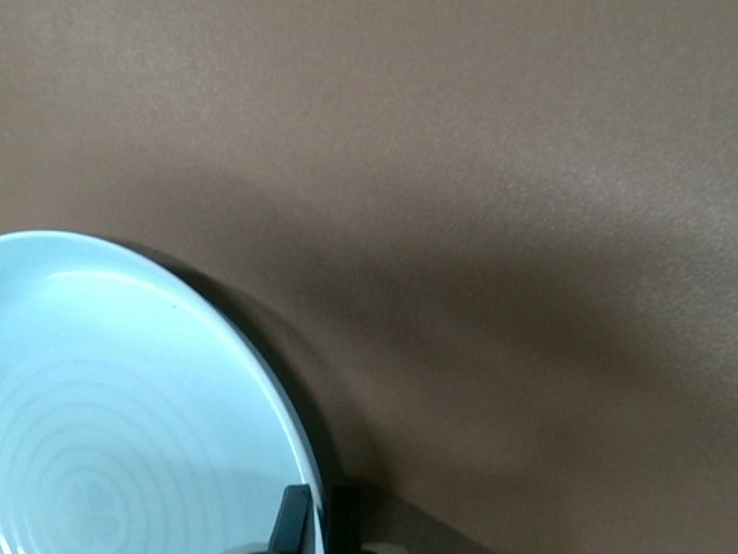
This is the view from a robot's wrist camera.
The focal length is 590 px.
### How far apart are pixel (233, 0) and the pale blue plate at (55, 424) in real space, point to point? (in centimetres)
13.7 cm.

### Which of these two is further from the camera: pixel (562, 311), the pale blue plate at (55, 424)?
The pale blue plate at (55, 424).

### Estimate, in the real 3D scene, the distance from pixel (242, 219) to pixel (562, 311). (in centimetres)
9.1 cm.

